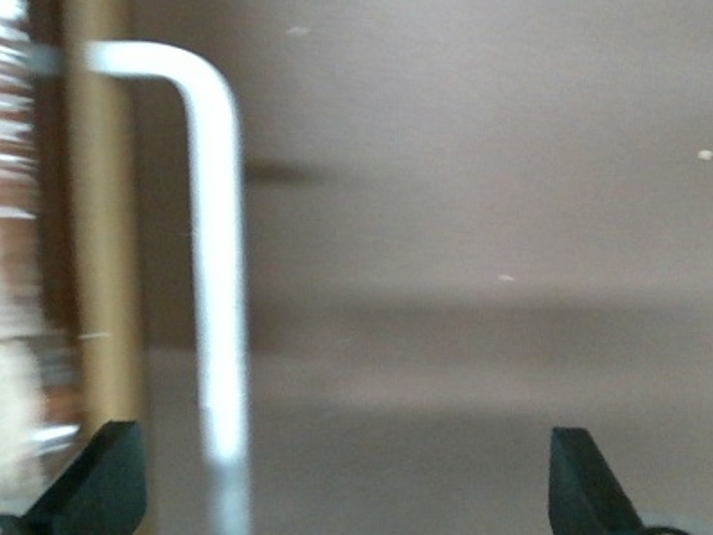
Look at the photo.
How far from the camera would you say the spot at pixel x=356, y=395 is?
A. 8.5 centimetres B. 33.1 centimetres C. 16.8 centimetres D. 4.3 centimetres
B. 33.1 centimetres
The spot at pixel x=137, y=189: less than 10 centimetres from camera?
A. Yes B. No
B. No
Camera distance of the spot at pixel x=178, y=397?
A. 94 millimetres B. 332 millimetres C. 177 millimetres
B. 332 millimetres
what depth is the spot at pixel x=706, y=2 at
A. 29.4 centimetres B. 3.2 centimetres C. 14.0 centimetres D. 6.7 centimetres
A. 29.4 centimetres
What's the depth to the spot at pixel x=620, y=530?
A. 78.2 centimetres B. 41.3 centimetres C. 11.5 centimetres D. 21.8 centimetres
C. 11.5 centimetres
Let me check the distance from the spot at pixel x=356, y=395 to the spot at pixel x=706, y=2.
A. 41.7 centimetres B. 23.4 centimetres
B. 23.4 centimetres
